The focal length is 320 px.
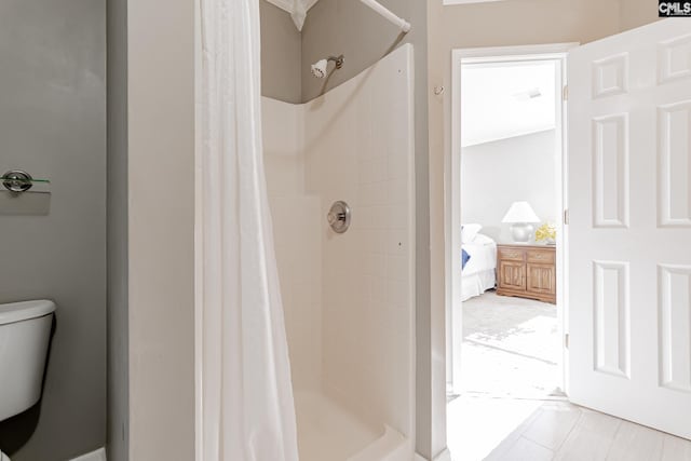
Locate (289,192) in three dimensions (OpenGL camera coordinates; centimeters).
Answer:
(-31, 21, -179)

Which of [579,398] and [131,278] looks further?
[579,398]

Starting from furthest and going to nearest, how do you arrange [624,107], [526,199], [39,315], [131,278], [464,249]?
1. [526,199]
2. [464,249]
3. [624,107]
4. [39,315]
5. [131,278]

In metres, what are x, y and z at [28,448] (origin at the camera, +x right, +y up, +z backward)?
(-1.24, -0.85, -1.24)

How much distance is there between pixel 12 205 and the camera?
1.21 metres

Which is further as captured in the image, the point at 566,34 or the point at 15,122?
the point at 566,34

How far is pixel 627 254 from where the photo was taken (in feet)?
5.24

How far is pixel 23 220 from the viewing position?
48.4 inches

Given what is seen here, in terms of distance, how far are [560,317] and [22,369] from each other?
2.57m

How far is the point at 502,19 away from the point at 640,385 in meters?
2.13

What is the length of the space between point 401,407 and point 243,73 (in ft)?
4.14

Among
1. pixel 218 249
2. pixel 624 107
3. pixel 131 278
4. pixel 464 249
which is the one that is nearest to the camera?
pixel 131 278

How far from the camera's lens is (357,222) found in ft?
4.85

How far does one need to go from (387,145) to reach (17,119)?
56.6 inches

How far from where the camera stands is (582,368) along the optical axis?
5.71ft

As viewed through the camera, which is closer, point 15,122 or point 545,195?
point 15,122

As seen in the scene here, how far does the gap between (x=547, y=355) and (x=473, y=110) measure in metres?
3.09

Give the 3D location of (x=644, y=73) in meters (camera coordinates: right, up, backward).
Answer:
(1.48, 0.77, -1.57)

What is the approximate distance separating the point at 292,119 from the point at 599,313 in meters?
1.99

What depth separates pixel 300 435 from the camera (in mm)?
1411

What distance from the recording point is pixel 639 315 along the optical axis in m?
1.56

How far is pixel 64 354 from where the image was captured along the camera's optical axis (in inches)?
51.4

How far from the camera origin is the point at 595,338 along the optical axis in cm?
169
